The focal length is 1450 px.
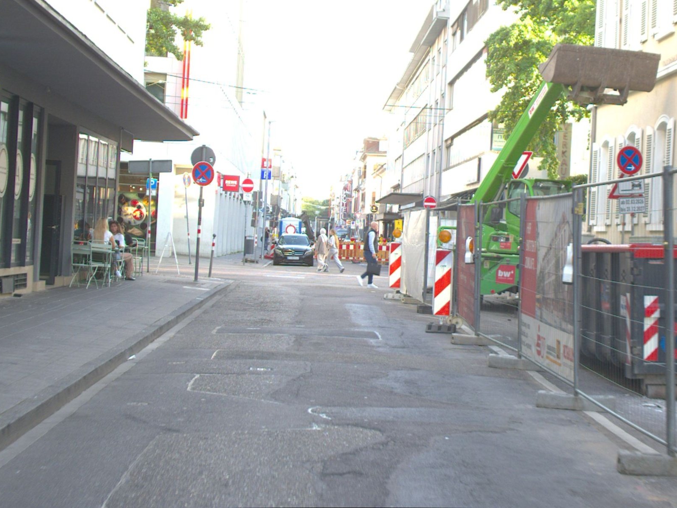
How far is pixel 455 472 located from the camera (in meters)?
9.33

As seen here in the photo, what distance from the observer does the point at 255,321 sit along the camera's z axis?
22745mm

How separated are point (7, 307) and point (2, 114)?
282cm

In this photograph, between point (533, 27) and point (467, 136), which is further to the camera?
point (467, 136)

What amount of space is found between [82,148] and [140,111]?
1504mm

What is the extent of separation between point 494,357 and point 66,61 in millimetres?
7323

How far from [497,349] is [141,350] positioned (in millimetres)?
5477

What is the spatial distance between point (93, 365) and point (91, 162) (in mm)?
14386

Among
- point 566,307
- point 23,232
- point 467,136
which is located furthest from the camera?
point 467,136

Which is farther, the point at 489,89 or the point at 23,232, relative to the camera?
the point at 489,89

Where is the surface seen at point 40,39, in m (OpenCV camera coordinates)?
(-3.72, -2.66, 18.07)

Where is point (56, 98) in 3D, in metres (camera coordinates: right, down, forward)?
(-4.82, -2.63, 24.76)

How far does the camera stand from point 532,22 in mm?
52878

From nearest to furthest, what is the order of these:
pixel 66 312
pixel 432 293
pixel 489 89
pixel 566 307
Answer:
pixel 566 307
pixel 66 312
pixel 432 293
pixel 489 89

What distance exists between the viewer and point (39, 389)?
12444mm

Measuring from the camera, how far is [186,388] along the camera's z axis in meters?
13.5

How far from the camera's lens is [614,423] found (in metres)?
12.4

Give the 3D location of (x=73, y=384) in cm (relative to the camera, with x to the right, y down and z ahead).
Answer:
(-237, 116, 1301)

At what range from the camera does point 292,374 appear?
48.8 feet

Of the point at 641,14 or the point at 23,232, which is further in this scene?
the point at 641,14

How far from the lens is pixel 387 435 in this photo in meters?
11.0

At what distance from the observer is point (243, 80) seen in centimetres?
7163

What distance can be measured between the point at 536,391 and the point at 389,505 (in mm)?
6729
